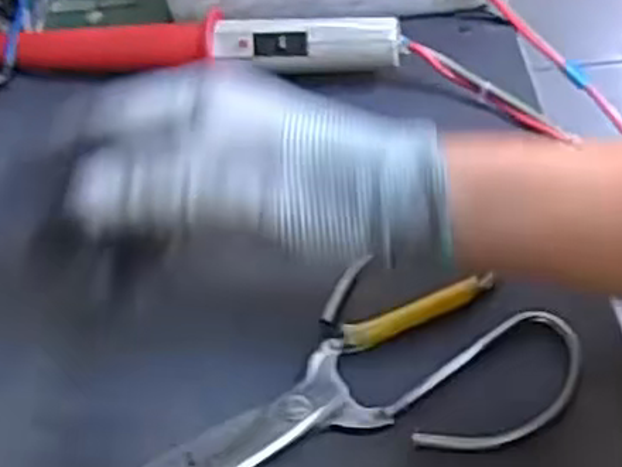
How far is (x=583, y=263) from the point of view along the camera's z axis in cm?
37.0

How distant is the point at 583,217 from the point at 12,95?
0.343 meters

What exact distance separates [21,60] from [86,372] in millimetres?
225

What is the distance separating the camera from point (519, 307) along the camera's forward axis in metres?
0.438

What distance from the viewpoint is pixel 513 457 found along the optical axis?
1.282 feet

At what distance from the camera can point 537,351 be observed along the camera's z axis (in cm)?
42.5

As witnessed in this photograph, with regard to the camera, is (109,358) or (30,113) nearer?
(109,358)

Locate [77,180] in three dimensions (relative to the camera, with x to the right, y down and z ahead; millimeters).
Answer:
(-88, -20, 370)

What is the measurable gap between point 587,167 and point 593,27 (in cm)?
175.8

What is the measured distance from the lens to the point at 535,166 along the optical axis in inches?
14.32

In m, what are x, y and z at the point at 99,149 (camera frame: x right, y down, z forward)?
(-0.080, -0.032, 0.373)

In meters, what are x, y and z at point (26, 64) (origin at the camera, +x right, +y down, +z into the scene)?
(-0.167, -0.100, 0.576)

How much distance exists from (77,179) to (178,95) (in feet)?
0.163

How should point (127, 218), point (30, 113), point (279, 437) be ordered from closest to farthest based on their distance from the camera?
1. point (127, 218)
2. point (279, 437)
3. point (30, 113)

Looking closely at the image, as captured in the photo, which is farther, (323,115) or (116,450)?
(116,450)

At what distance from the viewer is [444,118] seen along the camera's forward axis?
545mm

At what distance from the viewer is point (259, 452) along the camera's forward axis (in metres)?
0.397

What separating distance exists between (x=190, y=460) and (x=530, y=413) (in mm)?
141

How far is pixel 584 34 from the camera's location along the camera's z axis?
2.002 meters

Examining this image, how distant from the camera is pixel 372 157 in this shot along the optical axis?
359 mm

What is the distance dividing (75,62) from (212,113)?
0.768ft

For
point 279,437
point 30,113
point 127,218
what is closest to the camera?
point 127,218

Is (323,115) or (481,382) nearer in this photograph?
(323,115)
